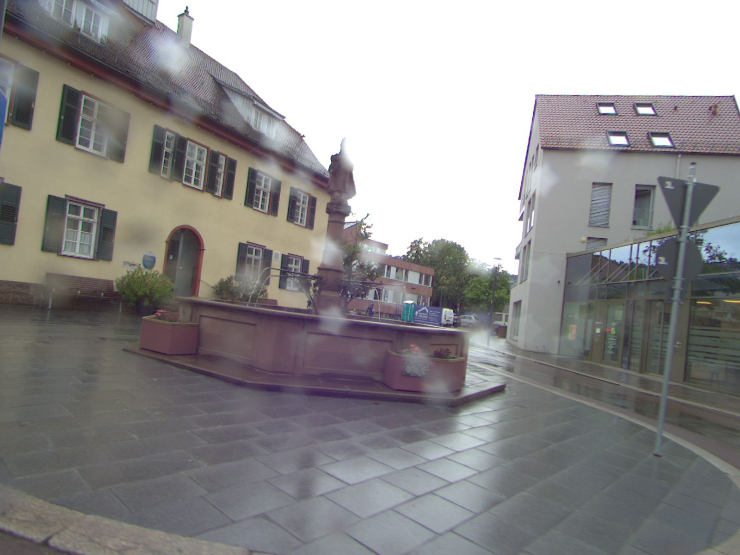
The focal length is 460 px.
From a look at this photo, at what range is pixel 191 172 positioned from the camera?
19.2 metres

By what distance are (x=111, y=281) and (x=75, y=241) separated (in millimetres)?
1539

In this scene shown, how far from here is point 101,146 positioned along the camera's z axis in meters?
14.1

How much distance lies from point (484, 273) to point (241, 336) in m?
57.8

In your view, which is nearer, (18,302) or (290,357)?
(290,357)

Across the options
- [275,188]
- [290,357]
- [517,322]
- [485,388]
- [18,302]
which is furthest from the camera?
[517,322]

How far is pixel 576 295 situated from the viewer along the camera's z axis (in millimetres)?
25143

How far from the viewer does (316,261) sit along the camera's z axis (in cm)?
2333

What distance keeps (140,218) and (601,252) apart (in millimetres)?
19722

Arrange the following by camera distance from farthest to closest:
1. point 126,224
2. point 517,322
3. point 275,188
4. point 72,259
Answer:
point 517,322 → point 275,188 → point 126,224 → point 72,259

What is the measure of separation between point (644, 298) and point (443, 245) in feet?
199

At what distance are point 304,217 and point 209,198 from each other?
597 cm

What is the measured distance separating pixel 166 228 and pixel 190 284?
306cm

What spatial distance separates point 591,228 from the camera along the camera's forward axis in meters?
25.0

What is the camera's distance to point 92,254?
13859mm

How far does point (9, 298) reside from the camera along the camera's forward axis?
38.8 ft

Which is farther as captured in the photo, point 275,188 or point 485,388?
point 275,188

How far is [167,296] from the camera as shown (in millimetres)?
14149

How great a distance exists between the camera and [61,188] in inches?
509

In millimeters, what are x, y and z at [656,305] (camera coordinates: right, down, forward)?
(11730, 1097, 19093)

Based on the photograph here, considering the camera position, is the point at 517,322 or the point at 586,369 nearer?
the point at 586,369

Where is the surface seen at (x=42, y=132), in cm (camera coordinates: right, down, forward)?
(-907, -388, 1246)

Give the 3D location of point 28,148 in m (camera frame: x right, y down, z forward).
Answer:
(-9.28, -3.36, 12.19)
